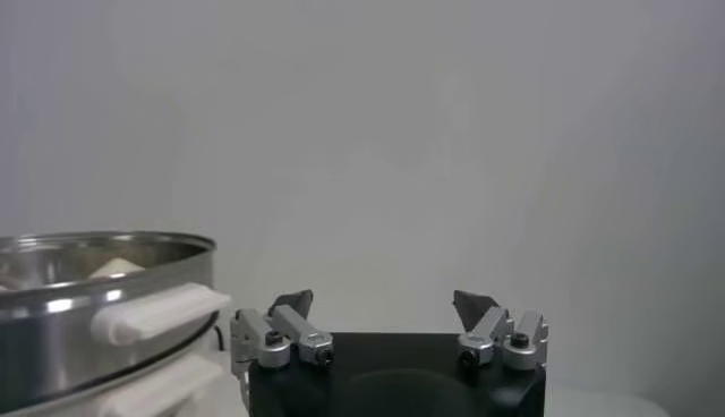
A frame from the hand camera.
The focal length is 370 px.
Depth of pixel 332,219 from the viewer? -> About 57 cm.
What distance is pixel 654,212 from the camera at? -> Its depth is about 48 cm.
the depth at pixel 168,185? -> 63 cm, roughly.
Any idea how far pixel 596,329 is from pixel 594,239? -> About 12 cm apart.
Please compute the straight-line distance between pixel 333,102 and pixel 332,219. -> Approximately 18 cm.
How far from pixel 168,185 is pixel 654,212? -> It's about 73 cm.
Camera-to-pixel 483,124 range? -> Estimated at 52 cm.
